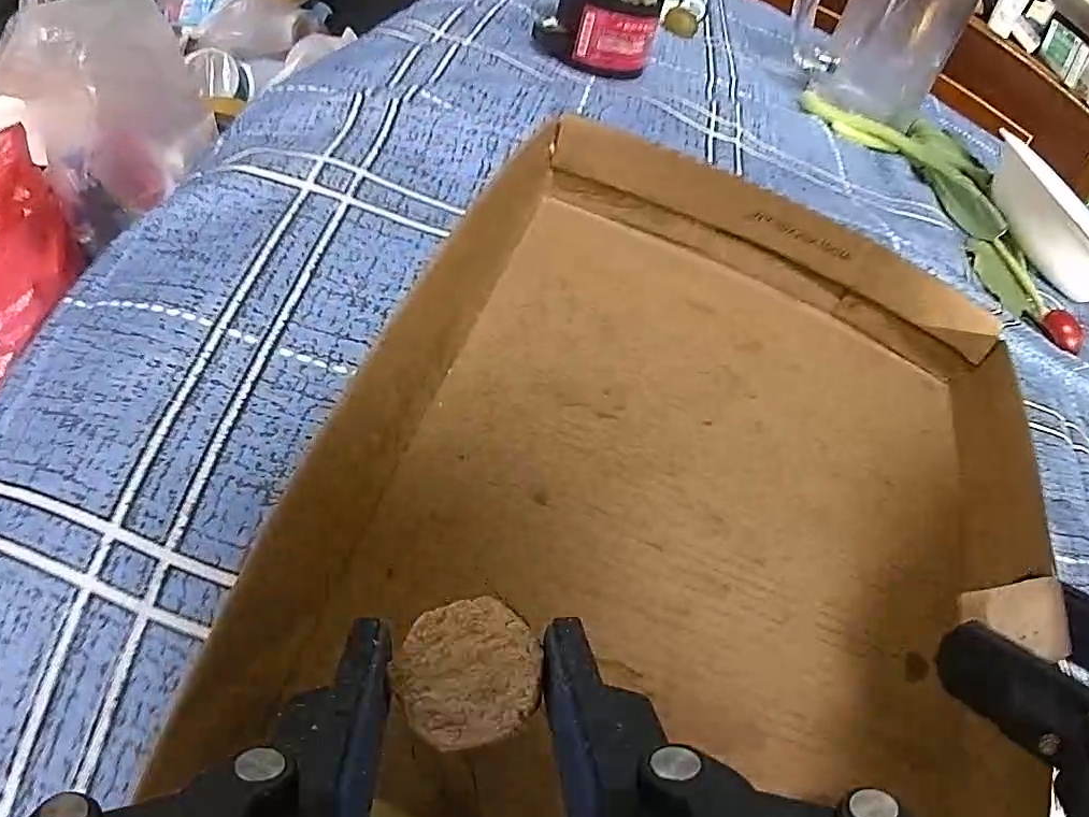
For this image, determine the depth of the round brown chunk near (468, 669). (in m)

roughly 0.112m

What distance is the cardboard tray near (659, 406) from the camera at in m?

roughly 0.197m

Please work out how wide the round brown chunk near (468, 669) is. (in m)

roughly 0.026m

